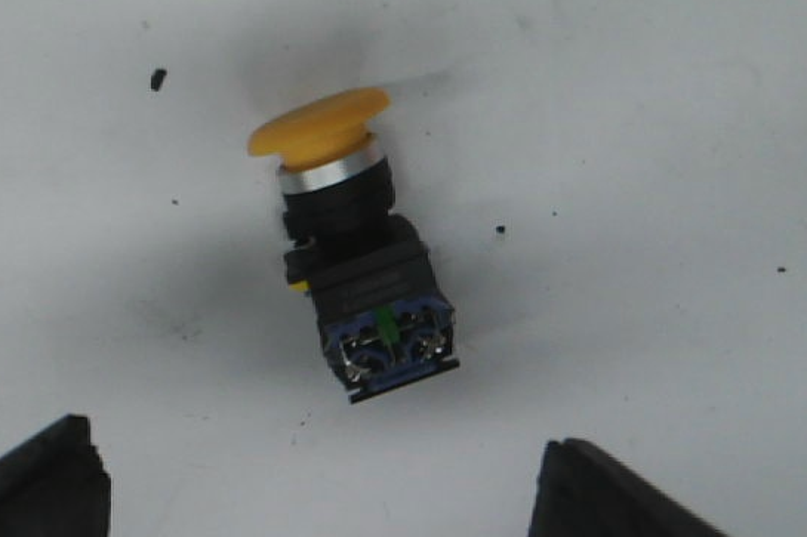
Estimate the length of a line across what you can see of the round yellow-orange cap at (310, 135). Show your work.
Actual size ≈ 3.3 cm
Opposite edges: (261, 155), (385, 107)
Size in the image = √((385 - 261)² + (155 - 107)²) = 133 px
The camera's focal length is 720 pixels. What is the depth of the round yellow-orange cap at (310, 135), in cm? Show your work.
Distance from the camera = focal length × actual size / size in the image = 720 × 3.3 / 133 = 17.9 cm
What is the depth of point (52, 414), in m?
0.22
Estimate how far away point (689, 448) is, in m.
0.24
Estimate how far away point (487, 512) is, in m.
0.24
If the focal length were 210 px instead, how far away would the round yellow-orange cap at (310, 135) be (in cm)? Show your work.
Distance from the camera = focal length × actual size / size in the image = 210 × 3.3 / 133 = 5.2 cm
